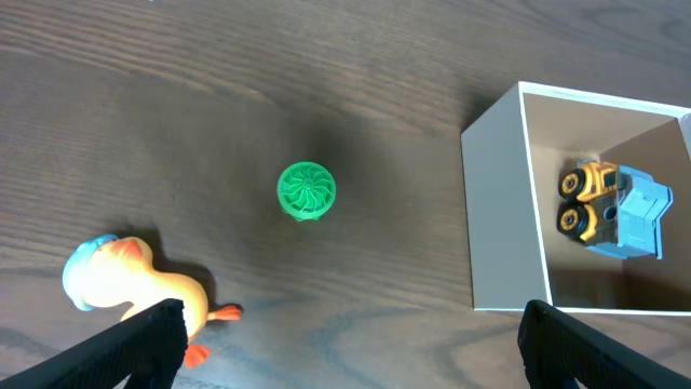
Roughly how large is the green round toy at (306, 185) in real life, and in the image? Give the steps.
Physical size ≈ 5.1 cm
Endpoints: (306, 162), (306, 219)
Apparent size = 219 − 162 = 57 px
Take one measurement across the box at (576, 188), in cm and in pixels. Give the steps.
Physical size ≈ 21.7 cm
Endpoints: (576, 91), (576, 311)
Apparent size = 311 − 91 = 220 px
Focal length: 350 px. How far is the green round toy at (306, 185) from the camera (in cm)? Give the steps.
Distance = focal length × physical size / apparent size = 350 × 5.1 / 57 = 31.3 cm
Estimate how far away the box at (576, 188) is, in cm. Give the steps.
Distance = focal length × physical size / apparent size = 350 × 21.7 / 220 = 34.5 cm
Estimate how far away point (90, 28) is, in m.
0.341
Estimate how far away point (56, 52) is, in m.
0.327
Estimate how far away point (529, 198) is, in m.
0.264
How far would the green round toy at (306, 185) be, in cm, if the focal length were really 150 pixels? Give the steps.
Distance = focal length × physical size / apparent size = 150 × 5.1 / 57 = 13.4 cm
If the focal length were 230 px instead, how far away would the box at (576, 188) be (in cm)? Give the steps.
Distance = focal length × physical size / apparent size = 230 × 21.7 / 220 = 22.7 cm
